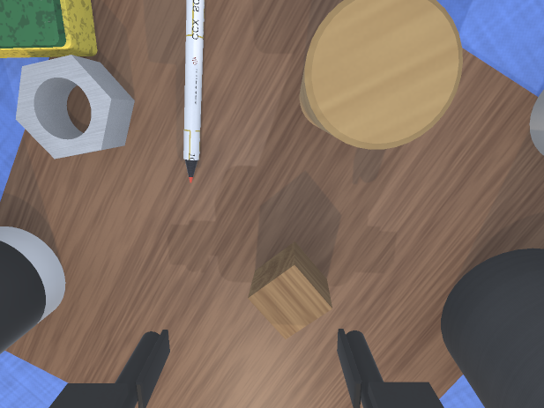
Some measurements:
The estimated depth of the nut at pixel (52, 106) from the camera is 146 mm.
From the nut at pixel (52, 106) to the pen at pixel (193, 78) it is 66 mm.
The point at (301, 55) appears at a camera distance of 142 mm.
From the viewpoint of this photo, the cylinder at pixel (382, 69) is 60 mm away.
The Euclidean distance from the cylinder at pixel (382, 69) to the point at (257, 164) measures 100 mm.
Between the point at (418, 331) and the point at (284, 345), the distance is 73 mm.
In this photo, of the point at (406, 374) and the pen at pixel (193, 78), the more distant one is the point at (406, 374).
